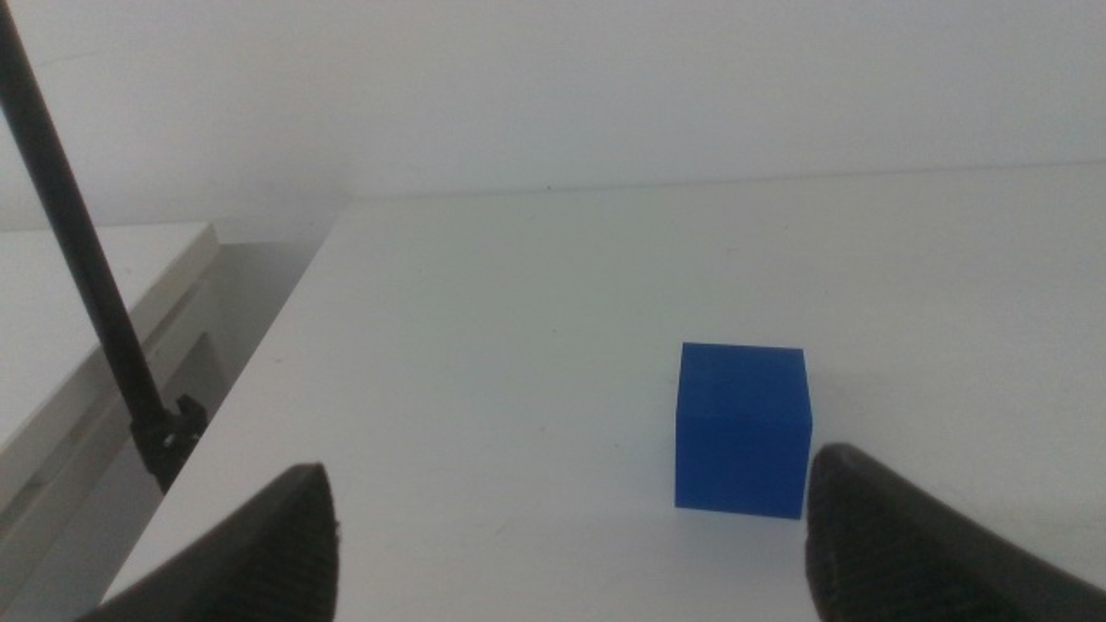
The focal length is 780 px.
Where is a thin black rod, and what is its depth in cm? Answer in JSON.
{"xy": [78, 244], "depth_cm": 41.1}
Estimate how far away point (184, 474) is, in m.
0.38
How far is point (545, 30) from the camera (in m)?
0.57
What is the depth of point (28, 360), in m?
0.48
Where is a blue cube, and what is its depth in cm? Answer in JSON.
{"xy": [743, 429], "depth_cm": 30.2}
